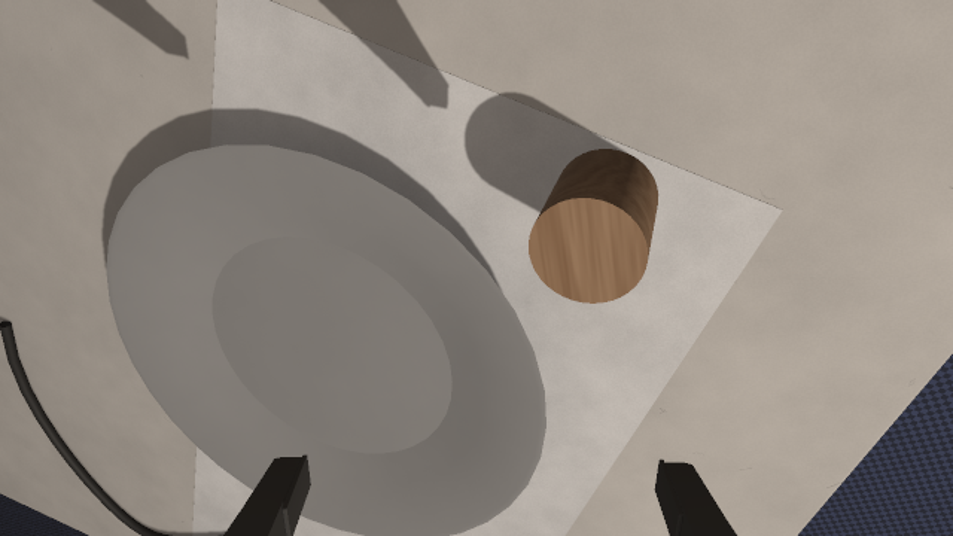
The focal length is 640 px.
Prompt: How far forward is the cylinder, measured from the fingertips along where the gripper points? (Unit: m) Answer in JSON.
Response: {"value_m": 0.079}

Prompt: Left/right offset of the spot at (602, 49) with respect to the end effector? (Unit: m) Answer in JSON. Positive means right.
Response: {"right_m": 0.041}

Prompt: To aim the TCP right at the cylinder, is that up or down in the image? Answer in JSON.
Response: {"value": "up"}

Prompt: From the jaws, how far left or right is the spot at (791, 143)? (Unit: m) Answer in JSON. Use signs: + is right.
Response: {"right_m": 0.107}

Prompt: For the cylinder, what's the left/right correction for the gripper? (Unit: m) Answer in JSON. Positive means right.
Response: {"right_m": 0.037}

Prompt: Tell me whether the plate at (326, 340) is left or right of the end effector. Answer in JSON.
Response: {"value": "left"}

